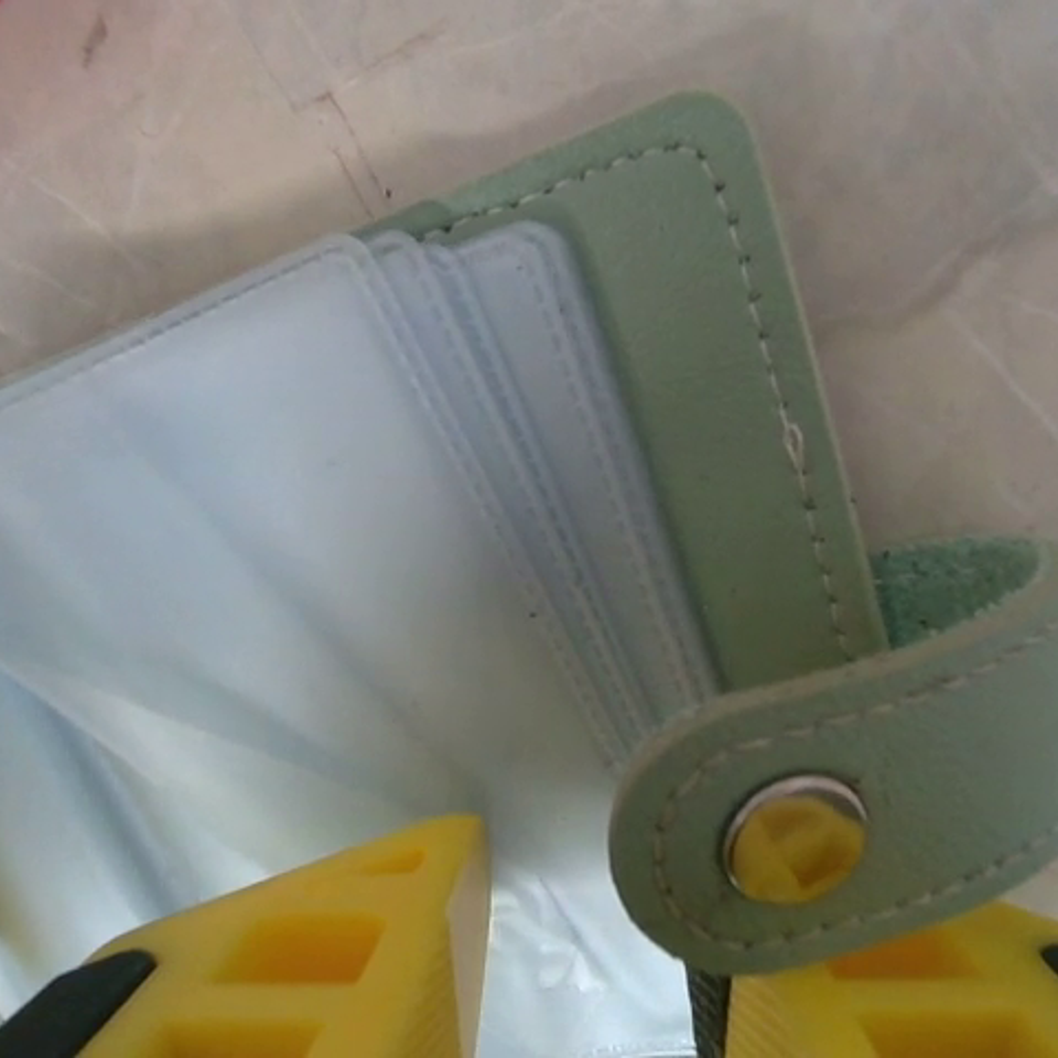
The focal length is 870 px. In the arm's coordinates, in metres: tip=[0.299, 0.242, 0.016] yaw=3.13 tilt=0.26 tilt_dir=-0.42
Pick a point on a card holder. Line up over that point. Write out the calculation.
Card holder: pixel (697, 331)
Spot straight below the gripper: (592, 849)
Error right in the picture: about 0.010 m
Error up in the picture: about 0.056 m
Picture right, in the arm's axes = (cos(yaw), sin(yaw)) = (cos(3.13), sin(3.13)) = (-1.000, 0.012)
Picture up, in the arm's axes = (-sin(yaw), cos(yaw)) = (-0.012, -1.000)
Move = error right * picture right + error up * picture up = 0.010 * (-1.000, 0.012) + 0.056 * (-0.012, -1.000) = (-0.011, -0.056) m
Target = tip + move = (0.299, 0.242) + (-0.011, -0.056) = (0.288, 0.186) m
Length of the move = sqrt((-0.011)^2 + (-0.056)^2) = 0.057 m
Lined up to begin with (within 0.02 m)? 0.057 >= 0.02, so no
